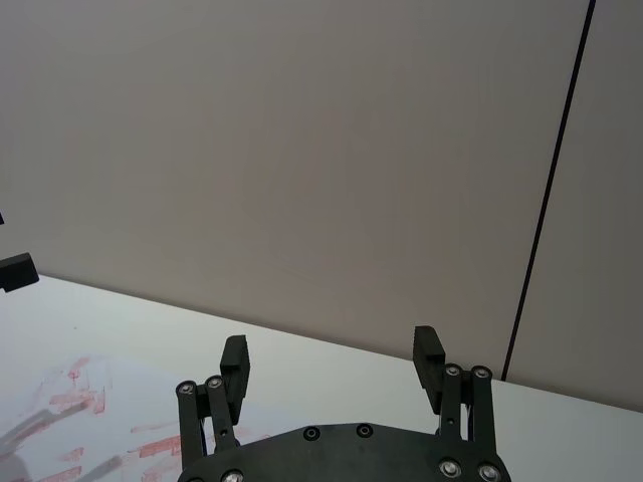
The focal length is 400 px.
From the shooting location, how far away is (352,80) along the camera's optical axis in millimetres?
405

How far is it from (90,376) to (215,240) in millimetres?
198

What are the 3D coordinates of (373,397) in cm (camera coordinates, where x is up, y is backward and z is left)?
(-15.6, -39.3, -5.0)

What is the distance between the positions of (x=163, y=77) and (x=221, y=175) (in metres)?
0.132

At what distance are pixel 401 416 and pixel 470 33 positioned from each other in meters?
0.361

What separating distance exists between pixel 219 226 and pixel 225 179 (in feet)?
0.196

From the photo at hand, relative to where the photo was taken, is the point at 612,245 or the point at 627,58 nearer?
the point at 627,58

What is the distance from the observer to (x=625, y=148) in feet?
1.179

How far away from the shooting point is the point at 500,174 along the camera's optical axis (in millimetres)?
393

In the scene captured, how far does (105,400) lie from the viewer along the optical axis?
377 millimetres

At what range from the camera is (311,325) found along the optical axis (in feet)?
1.605

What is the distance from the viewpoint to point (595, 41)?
13.01 inches

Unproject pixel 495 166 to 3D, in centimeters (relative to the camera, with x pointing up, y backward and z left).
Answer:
(7.5, -39.2, -17.2)

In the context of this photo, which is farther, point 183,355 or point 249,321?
point 249,321

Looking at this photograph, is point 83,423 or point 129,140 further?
point 129,140

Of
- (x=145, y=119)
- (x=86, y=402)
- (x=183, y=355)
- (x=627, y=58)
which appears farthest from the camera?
(x=145, y=119)

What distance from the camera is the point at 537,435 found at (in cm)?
35.7

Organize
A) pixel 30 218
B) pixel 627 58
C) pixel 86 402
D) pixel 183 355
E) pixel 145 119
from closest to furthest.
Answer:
1. pixel 627 58
2. pixel 86 402
3. pixel 183 355
4. pixel 145 119
5. pixel 30 218

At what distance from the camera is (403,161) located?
41.3cm

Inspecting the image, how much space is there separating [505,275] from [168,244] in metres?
0.411

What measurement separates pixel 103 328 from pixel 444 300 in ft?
1.339

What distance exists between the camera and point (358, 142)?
42.0 cm

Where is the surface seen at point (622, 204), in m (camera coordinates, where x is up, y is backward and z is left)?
(0.035, -0.373, -0.285)
